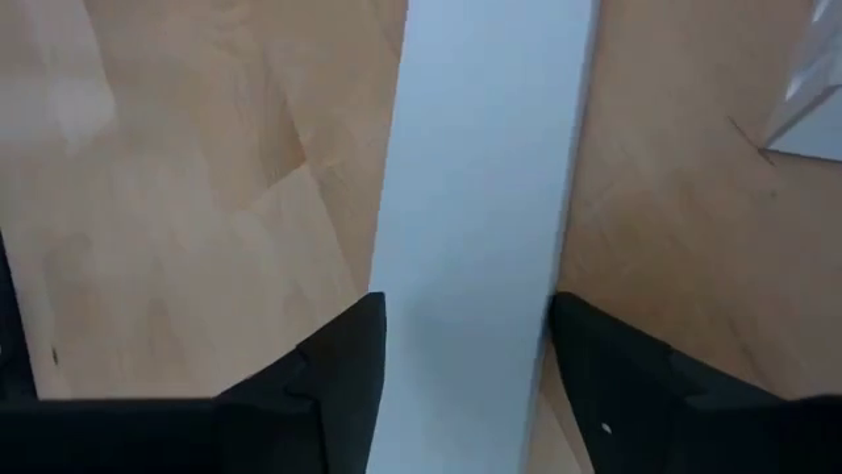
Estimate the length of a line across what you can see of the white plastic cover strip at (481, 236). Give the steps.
Actual size ~ 5.0 cm
Opposite edges: (379, 222), (560, 248)
Size in pixels = sqrt((560 - 379)**2 + (248 - 222)**2) = 183 px
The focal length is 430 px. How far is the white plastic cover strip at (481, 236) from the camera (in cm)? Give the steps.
Distance from the camera = focal length * actual size / size in pixels = 430 * 5.0 / 183 = 11.7 cm
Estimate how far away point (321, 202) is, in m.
0.133
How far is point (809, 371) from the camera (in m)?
0.085
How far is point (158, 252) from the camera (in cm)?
16.7
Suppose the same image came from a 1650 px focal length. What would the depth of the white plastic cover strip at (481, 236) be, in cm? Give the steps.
Distance from the camera = focal length * actual size / size in pixels = 1650 * 5.0 / 183 = 45.1 cm
